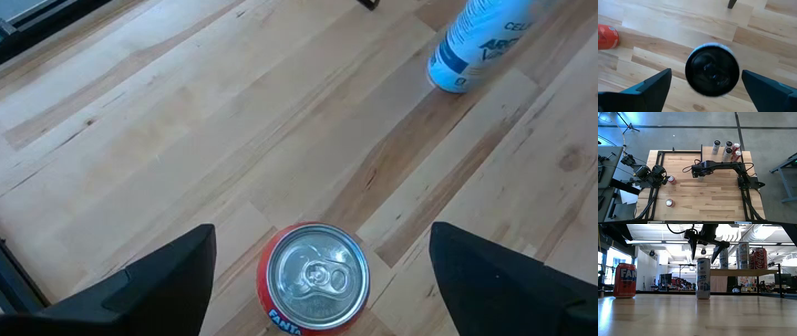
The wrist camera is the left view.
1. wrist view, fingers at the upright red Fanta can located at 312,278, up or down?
down
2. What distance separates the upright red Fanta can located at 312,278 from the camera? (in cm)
18.7 cm
